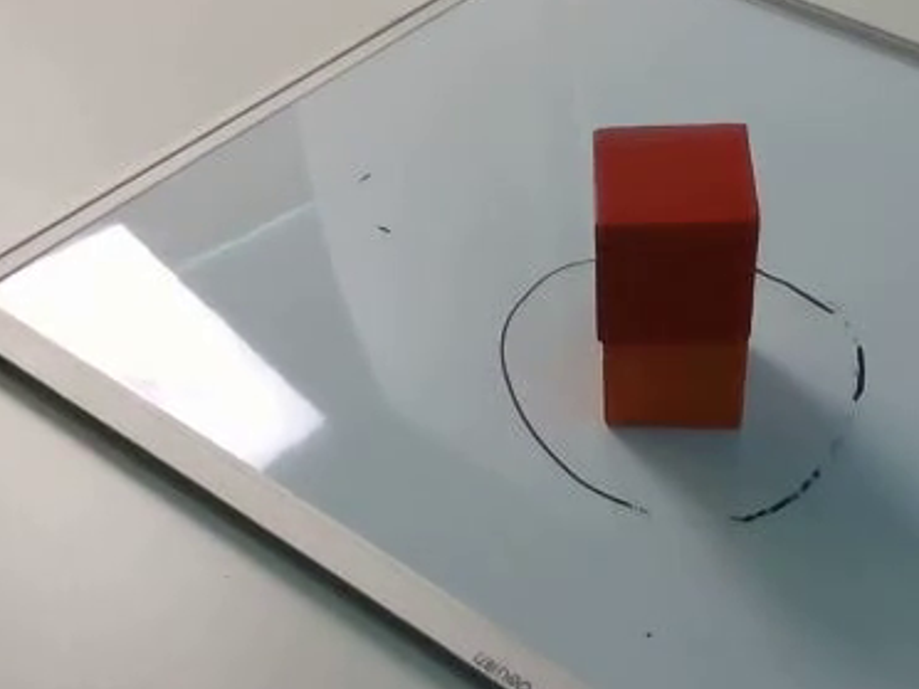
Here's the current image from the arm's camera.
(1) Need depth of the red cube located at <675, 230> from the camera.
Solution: ~45.1 cm
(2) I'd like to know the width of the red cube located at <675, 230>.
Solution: ~4.8 cm
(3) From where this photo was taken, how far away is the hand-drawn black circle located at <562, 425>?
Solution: ~53.3 cm
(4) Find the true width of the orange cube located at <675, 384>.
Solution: ~4.7 cm
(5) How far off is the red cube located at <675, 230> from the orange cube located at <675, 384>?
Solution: ~7.1 cm
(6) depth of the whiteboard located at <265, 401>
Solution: ~54.5 cm
